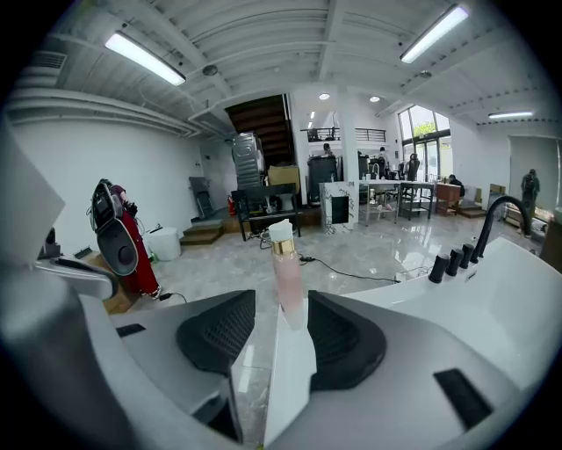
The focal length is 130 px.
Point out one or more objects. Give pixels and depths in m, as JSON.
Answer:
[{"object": "bottle", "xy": [285, 272], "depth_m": 0.215}]

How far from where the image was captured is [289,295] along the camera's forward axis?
22.7 cm

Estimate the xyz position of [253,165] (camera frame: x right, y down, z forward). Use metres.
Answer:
(-0.553, -1.176, 2.449)

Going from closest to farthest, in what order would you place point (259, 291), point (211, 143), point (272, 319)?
point (272, 319)
point (259, 291)
point (211, 143)

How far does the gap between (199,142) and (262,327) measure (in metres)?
4.528

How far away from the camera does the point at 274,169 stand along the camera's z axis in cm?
223.5

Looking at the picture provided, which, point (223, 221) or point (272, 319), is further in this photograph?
point (223, 221)

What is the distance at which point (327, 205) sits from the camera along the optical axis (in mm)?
1901

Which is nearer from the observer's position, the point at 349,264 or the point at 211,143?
the point at 349,264

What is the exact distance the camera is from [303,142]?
7.767ft

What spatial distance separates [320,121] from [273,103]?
19.979 feet

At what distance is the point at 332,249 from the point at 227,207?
3.538 m

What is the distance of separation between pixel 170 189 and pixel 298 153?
276.2 cm

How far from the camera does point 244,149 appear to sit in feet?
7.692

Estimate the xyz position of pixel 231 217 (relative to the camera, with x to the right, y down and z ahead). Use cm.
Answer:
(-111.2, -17.9, 283.9)

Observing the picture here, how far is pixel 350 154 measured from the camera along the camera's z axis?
6.530 ft

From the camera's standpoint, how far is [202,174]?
336.2 cm

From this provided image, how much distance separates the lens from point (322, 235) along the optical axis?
2034mm
